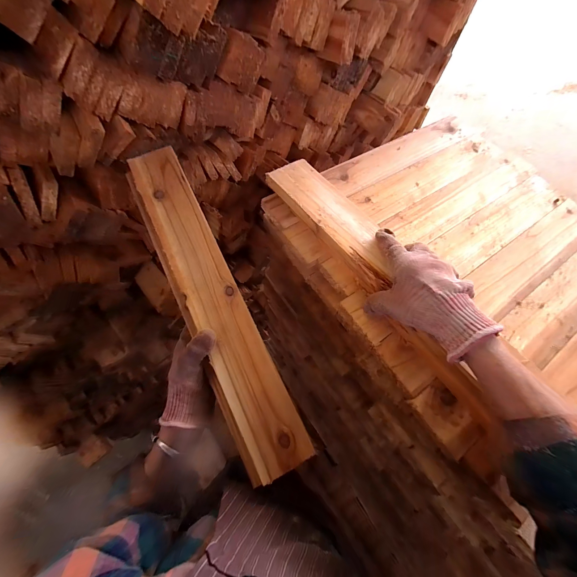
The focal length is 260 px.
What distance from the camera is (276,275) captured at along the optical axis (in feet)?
1.88

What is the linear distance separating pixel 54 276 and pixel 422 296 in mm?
664

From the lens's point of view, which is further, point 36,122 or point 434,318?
point 36,122

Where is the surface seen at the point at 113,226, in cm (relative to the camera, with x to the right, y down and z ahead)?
(-35.1, -12.3, 52.1)

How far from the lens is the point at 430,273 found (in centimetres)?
27.3

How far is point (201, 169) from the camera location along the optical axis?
21.47 inches

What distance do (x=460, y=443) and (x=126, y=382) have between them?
1.01 m

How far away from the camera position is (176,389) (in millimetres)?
334

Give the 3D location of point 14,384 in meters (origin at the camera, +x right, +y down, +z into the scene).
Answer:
(-0.670, 0.236, 0.635)

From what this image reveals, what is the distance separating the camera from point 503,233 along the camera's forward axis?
42.8 cm

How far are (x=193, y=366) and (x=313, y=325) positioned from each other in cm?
24.7

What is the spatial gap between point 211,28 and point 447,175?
0.47 m

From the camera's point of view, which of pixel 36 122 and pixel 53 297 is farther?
pixel 53 297

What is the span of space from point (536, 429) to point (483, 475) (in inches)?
4.22

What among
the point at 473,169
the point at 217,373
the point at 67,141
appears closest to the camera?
the point at 217,373

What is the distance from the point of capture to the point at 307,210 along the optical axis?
1.215 ft

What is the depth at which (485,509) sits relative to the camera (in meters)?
0.31

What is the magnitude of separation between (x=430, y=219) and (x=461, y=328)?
25.5 cm

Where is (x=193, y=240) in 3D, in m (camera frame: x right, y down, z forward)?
(-0.139, -0.070, 0.380)

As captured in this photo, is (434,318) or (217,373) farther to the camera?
(217,373)

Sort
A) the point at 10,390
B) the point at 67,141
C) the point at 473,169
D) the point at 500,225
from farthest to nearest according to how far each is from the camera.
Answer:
the point at 10,390, the point at 473,169, the point at 500,225, the point at 67,141

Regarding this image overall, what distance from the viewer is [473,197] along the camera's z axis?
460 mm

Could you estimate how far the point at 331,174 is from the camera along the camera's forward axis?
463mm
